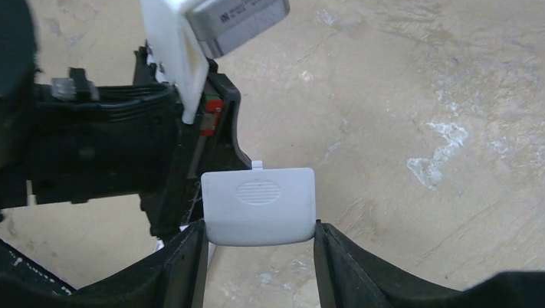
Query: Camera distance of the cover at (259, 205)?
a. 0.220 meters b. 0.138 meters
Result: b
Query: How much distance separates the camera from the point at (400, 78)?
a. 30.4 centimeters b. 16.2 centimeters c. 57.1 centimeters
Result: a
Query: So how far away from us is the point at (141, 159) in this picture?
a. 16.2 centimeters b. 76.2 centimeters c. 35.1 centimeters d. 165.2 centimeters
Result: a
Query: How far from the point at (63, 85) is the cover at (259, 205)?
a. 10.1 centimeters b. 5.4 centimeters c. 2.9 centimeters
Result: a
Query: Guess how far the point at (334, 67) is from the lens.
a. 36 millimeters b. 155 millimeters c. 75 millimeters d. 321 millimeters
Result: d
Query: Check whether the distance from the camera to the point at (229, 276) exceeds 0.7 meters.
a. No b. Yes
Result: a
